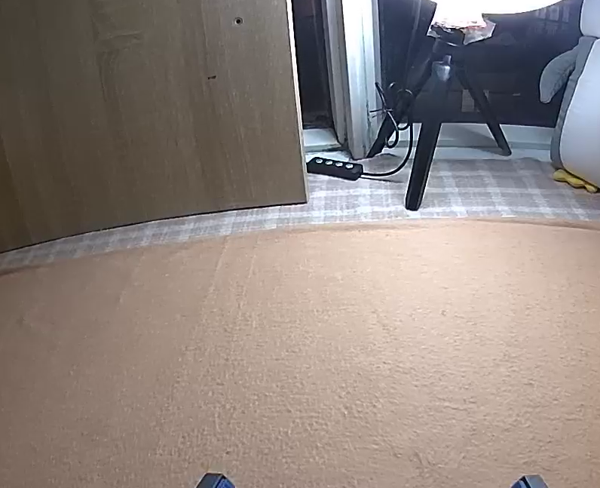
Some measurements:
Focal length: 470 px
* **closer: the surface at (335, 308) or the black tripod near (435, 131):** The surface at (335, 308).
* **lens-to-tan blanket near (331, 380) distance:** 0.320 m.
* **farther target (the surface at (99, 425), the surface at (215, 182)):** The surface at (215, 182).
* **nearest pick (the surface at (95, 453), the tall wooden board near (112, 56)):** The surface at (95, 453).
